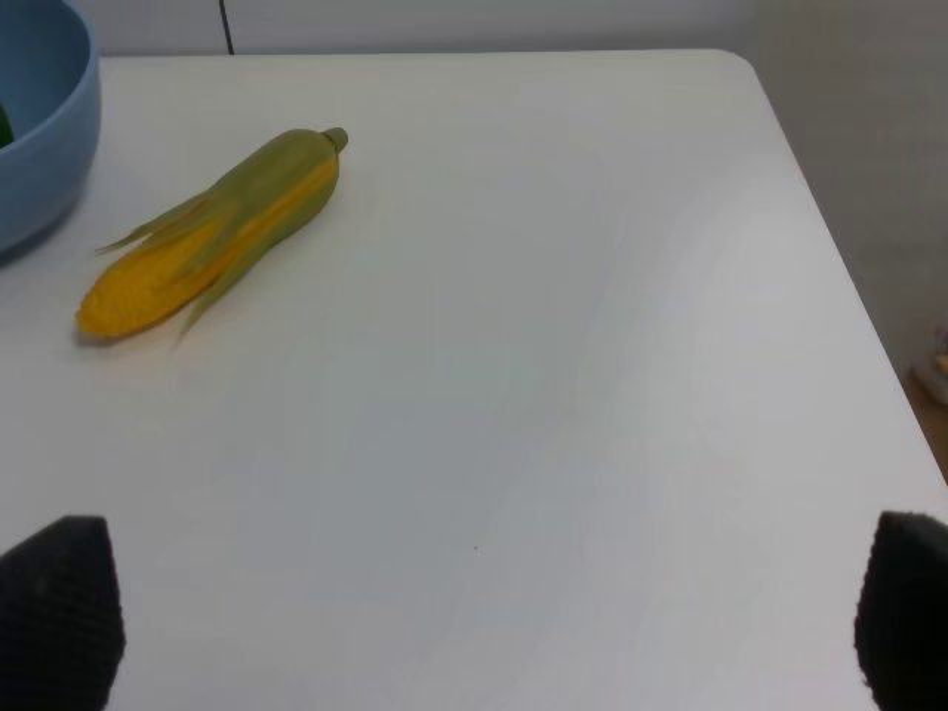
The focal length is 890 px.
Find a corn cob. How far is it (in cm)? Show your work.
Location: (205, 243)
Opposite edges: (80, 330), (339, 165)
Apparent size = √((339 - 80)² + (330 - 165)²) = 307 px
Actual size ≈ 17.2 cm
Depth = focal length · actual size / apparent size = 890 · 17.2 / 307 = 49.9 cm
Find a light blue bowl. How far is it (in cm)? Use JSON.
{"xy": [48, 174], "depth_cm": 45.5}
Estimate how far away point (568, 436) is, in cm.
42.9
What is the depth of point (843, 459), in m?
0.422
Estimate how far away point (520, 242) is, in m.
0.517
